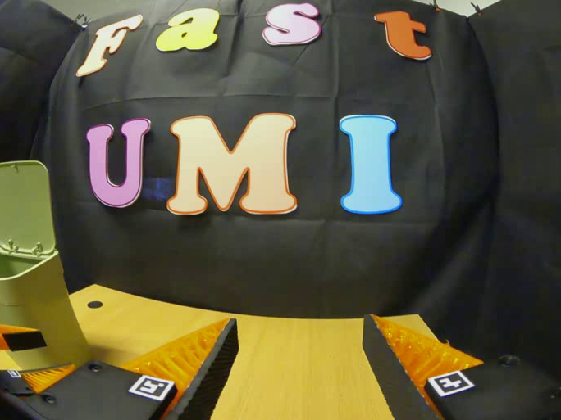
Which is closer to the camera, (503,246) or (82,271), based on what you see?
(503,246)

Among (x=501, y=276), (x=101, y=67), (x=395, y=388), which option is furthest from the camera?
(x=101, y=67)

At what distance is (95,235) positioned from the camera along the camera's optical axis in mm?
745

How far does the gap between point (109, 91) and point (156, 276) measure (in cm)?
77.0

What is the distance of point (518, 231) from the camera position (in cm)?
53.4

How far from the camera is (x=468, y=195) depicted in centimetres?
64.7

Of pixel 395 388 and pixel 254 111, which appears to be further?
pixel 254 111

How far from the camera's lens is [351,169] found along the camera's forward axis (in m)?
0.692

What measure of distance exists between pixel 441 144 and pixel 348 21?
0.603 m

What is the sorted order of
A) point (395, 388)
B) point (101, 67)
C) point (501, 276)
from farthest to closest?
point (101, 67) > point (501, 276) > point (395, 388)

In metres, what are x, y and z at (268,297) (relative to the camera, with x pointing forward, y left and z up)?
(0.727, 0.038, -0.291)

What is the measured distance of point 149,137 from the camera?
0.719 metres

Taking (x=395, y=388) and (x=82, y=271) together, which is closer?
(x=395, y=388)

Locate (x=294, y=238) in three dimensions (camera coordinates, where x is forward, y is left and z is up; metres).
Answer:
(0.710, -0.039, -0.089)

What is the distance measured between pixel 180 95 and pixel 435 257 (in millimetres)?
970

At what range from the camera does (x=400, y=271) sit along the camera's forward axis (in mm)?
684

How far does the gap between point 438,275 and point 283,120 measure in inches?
27.98

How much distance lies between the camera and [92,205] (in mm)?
740

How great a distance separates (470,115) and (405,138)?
28.4 centimetres

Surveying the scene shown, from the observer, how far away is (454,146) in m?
0.648

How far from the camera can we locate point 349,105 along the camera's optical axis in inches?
27.16

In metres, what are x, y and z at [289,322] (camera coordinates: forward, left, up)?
(0.684, -0.020, -0.363)

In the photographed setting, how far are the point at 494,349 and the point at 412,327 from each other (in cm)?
38.5
